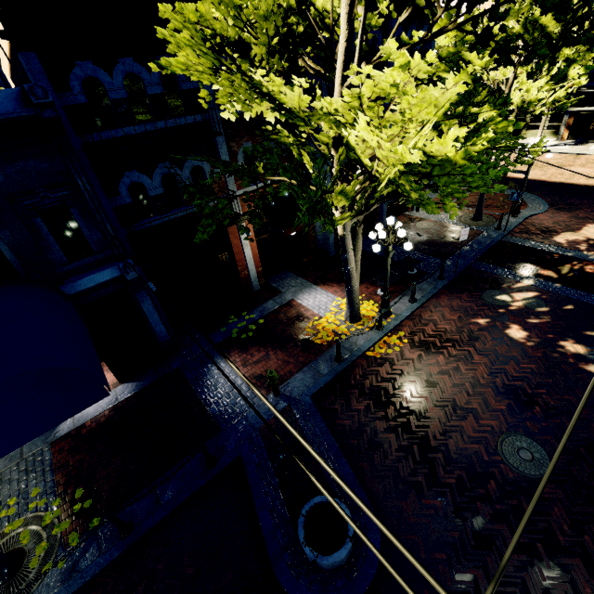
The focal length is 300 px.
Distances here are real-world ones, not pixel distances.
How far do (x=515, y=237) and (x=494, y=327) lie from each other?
7.20m

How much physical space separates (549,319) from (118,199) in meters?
14.1

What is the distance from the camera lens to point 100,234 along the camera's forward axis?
788cm

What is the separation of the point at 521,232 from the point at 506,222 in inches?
42.9

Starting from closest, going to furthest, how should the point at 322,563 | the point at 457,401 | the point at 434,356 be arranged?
1. the point at 322,563
2. the point at 457,401
3. the point at 434,356

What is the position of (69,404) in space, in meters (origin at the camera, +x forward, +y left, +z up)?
(5.05, 3.88, -1.82)

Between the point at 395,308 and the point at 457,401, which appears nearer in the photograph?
the point at 457,401

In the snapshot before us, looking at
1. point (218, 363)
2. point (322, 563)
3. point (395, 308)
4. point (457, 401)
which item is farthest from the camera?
point (395, 308)

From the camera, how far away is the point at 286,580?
533cm

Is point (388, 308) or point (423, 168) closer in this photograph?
point (423, 168)

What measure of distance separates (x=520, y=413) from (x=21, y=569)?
37.6ft

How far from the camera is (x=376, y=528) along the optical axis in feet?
19.0

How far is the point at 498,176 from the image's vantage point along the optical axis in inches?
196

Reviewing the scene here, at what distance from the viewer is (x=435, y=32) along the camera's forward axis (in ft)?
14.5

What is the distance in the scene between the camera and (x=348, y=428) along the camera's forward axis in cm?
764

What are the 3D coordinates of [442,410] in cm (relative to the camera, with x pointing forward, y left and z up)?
(772, -377, -295)

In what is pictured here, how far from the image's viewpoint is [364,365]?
922 cm

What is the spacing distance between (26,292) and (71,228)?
186 cm

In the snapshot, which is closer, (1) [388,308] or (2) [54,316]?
(2) [54,316]

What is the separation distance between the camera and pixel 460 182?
5531 millimetres

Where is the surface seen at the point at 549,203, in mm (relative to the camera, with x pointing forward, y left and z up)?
(16953, -14437, 5324)

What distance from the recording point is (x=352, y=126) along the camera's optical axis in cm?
523

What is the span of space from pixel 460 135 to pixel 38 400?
8.06 meters
